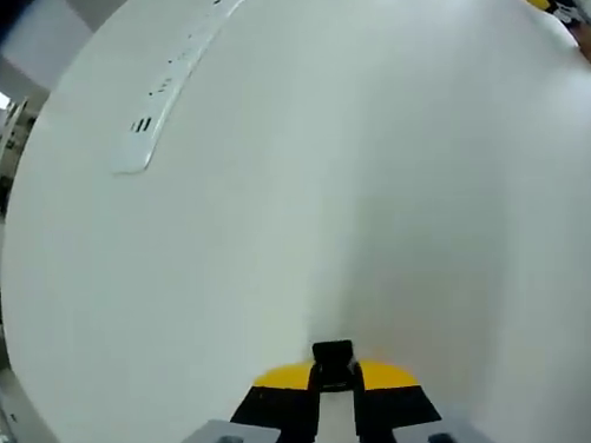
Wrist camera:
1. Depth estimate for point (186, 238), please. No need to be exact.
The depth is 0.14 meters.
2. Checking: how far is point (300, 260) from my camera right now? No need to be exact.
Close to 0.13 meters.
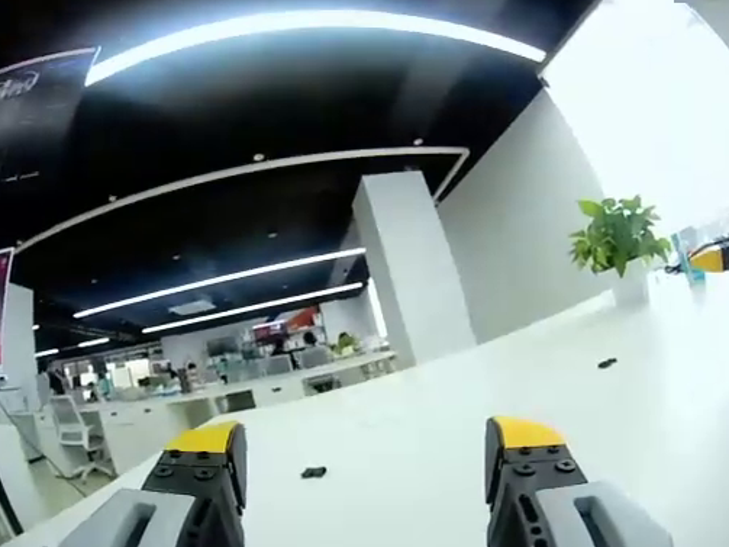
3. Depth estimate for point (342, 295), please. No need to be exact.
The depth is 4.75 meters.
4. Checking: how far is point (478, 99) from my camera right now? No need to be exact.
Close to 2.19 meters.
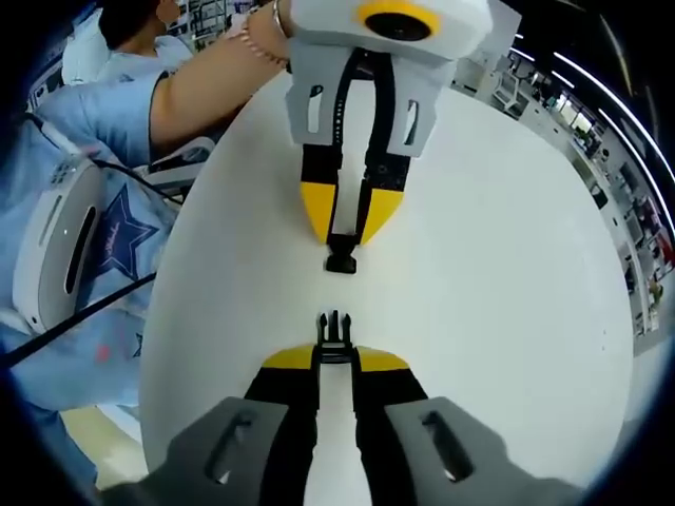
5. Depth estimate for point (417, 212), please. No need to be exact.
The depth is 0.18 meters.
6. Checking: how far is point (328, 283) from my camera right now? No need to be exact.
Close to 0.15 meters.
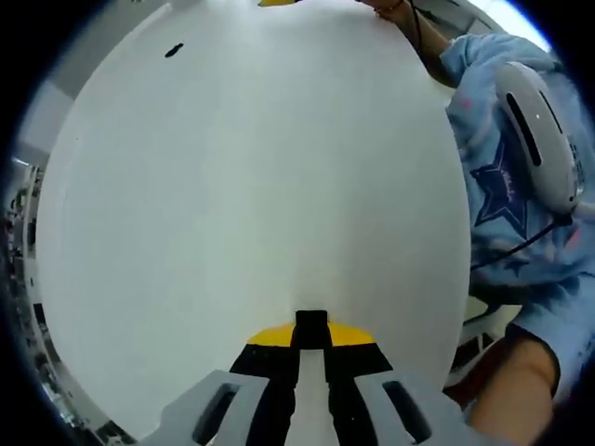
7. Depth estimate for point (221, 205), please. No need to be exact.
The depth is 0.13 meters.
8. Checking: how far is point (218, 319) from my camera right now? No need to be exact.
Close to 0.12 meters.
